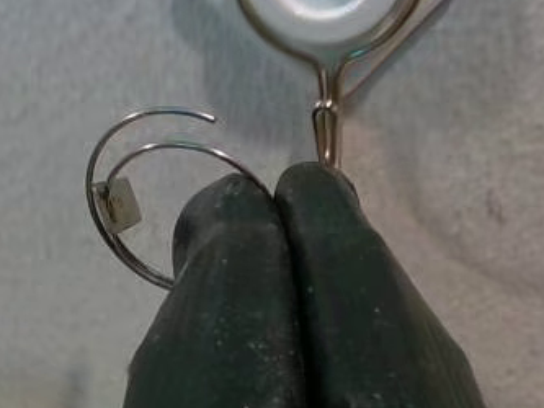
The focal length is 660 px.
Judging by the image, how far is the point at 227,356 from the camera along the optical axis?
60 mm

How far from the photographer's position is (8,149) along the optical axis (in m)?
0.15

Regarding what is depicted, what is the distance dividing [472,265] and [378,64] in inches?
1.89

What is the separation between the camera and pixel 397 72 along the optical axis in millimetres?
125

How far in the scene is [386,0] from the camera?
4.49 inches

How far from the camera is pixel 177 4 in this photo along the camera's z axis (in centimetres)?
12.6

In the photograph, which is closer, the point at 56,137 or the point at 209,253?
the point at 209,253

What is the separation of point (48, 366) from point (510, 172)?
127mm

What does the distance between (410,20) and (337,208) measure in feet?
0.15

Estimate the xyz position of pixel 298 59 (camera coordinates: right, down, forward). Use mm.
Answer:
(5, -27, 124)

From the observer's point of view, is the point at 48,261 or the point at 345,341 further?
the point at 48,261

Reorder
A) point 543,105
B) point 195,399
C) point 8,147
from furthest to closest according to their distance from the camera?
1. point 8,147
2. point 543,105
3. point 195,399

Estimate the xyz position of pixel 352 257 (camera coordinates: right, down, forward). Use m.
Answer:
(0.009, 0.006, 0.073)

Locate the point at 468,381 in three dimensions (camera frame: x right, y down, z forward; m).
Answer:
(0.019, 0.017, 0.065)

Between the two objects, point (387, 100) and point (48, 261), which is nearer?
point (387, 100)

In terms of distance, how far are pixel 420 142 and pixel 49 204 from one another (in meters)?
0.09

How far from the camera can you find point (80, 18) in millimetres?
132

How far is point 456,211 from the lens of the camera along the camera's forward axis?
13.6 cm

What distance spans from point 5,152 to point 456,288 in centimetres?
10.5

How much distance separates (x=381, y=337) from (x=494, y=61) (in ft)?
0.25

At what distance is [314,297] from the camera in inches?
2.74

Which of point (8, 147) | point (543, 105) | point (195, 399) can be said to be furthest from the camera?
point (8, 147)

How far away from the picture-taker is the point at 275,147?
135 mm
